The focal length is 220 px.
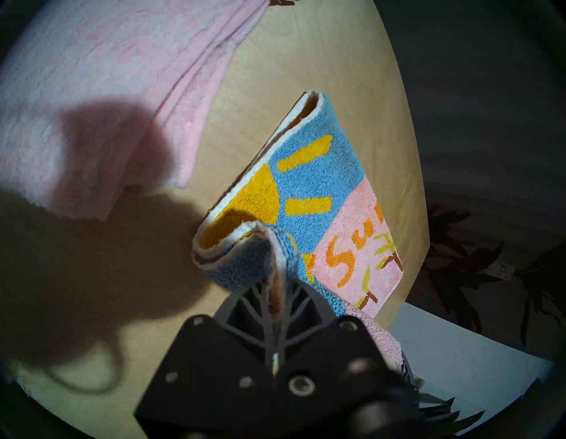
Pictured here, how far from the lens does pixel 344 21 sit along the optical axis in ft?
0.58

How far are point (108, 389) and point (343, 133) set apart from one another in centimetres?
28.8

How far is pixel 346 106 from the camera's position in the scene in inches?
8.12

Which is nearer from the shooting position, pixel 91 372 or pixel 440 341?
pixel 91 372

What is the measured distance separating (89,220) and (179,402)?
10.4 centimetres

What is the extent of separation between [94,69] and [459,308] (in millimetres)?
1306

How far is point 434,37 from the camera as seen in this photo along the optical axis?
519mm

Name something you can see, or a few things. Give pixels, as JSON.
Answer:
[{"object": "plain pale pink towel", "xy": [107, 91]}]

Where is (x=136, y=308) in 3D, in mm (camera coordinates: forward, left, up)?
(126, 91, -58)

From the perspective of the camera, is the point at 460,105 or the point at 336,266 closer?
the point at 336,266

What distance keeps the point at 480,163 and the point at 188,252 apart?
110.0 cm

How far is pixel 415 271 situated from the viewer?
53.7 centimetres

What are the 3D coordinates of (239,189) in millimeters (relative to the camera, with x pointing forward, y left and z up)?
(147, 27, 20)

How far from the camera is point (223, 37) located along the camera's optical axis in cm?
11.2

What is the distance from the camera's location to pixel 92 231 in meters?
0.10

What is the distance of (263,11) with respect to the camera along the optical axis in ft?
0.40

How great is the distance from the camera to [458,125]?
70.2cm

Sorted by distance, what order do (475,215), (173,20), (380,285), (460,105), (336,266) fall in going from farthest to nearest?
(475,215), (460,105), (380,285), (336,266), (173,20)
